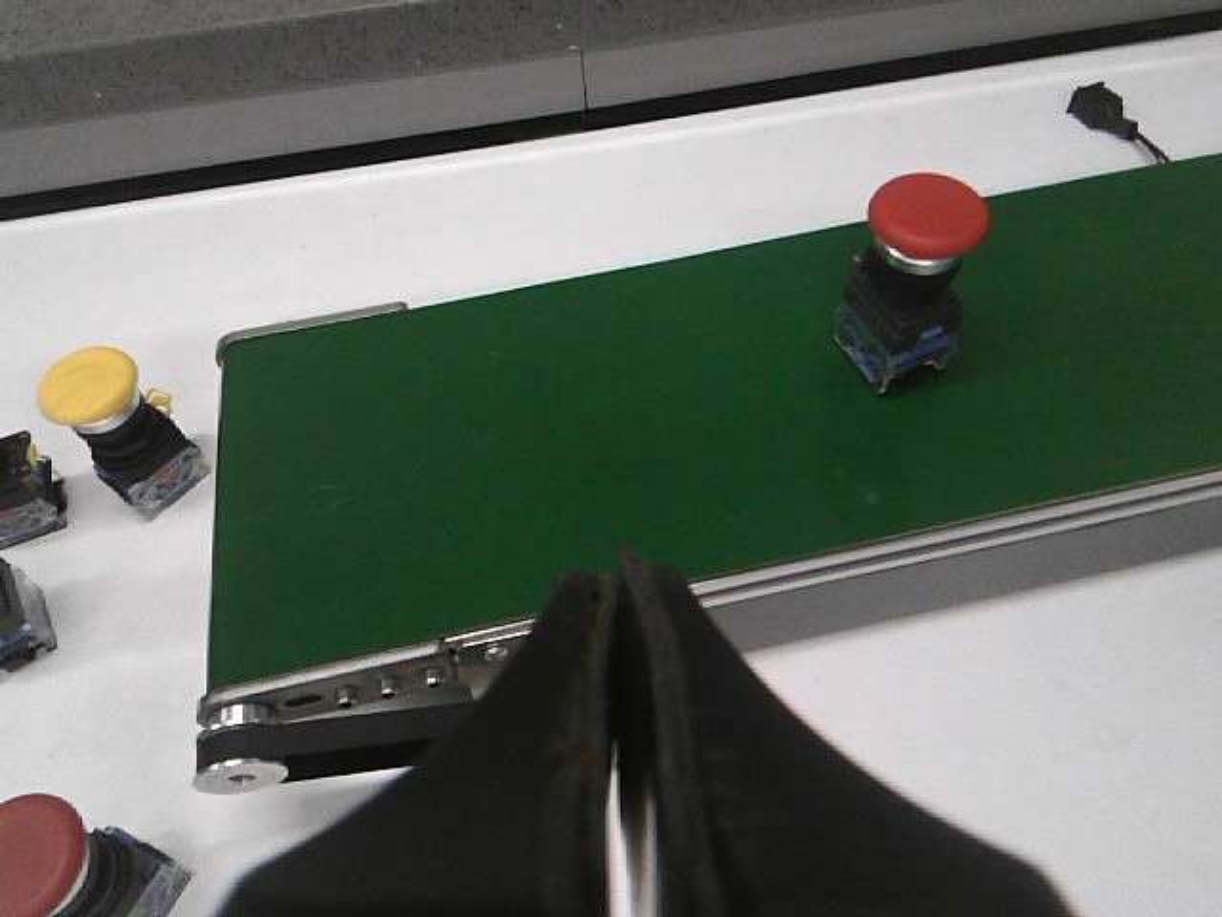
- So in this shot, is the yellow cap at <86, 386> right or left of the large matte red button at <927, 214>?
- Left.
- Hey, quick question: would the yellow cap at <86, 386> be narrow enough for the gripper if the fingers open to 20 mm? Yes or no?
- No.
- In the picture, does the path from the yellow cap at <86, 386> to the large matte red button go down or up?
- Up.
